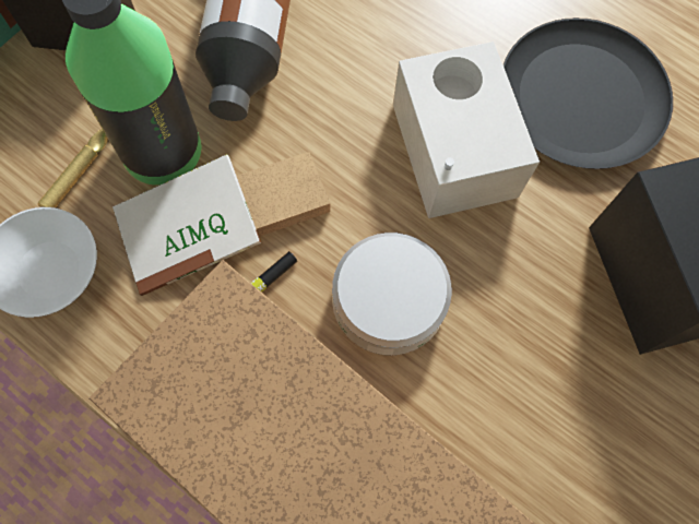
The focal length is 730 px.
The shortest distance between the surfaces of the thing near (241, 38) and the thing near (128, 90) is 0.013 m.
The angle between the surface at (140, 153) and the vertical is 0 deg.
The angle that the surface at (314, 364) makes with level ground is 0 deg.
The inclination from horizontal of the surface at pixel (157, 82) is 89 deg.
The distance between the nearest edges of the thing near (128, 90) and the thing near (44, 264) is 0.054 m.
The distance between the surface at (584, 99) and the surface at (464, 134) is 0.143 m.
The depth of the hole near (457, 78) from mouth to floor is 0.025 m.
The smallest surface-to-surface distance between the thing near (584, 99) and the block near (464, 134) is 0.008 m.
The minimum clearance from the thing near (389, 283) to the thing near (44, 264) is 0.171 m.
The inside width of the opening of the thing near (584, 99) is 0.138 m.
